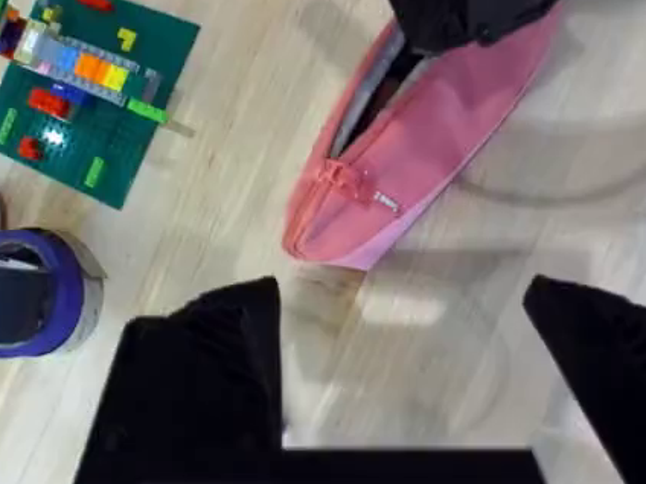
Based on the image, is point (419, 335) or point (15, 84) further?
point (15, 84)

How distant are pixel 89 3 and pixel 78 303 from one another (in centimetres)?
25.0

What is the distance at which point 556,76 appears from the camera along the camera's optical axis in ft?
1.257

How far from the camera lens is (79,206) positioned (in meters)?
0.445

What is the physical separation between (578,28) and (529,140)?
80 millimetres

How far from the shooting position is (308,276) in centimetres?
40.1

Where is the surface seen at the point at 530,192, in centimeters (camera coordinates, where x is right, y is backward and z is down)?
(13.6, -37.9, -3.2)

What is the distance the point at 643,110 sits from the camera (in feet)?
1.218

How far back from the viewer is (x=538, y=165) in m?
0.380

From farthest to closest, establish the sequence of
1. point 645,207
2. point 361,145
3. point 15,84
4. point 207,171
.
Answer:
1. point 15,84
2. point 207,171
3. point 645,207
4. point 361,145

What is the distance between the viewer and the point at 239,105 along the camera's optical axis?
426 millimetres

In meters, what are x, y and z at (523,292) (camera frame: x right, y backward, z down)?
(0.130, -0.373, 0.033)

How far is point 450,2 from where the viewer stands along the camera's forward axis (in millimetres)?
228

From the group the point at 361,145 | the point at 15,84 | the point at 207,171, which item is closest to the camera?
the point at 361,145

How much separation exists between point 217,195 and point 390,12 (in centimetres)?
18.4

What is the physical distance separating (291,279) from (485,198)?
0.144 m

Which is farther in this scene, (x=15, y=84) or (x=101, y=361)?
(x=15, y=84)

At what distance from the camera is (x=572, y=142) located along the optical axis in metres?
0.377

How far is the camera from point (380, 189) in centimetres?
32.2

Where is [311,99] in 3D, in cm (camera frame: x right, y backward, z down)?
(-0.9, -41.5, -10.6)

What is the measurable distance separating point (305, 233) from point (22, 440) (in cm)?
30.5

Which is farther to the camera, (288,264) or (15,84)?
(15,84)

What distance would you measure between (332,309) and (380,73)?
0.166 m
